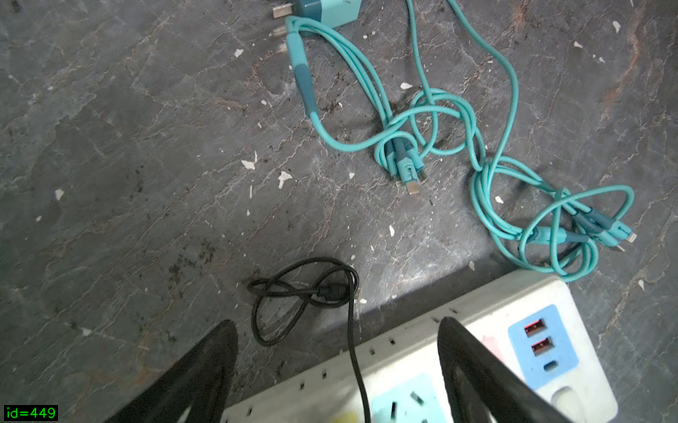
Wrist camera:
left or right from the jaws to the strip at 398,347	Right.
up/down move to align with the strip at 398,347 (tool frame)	Down: 3.9 centimetres.
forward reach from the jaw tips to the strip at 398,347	2.1 centimetres.
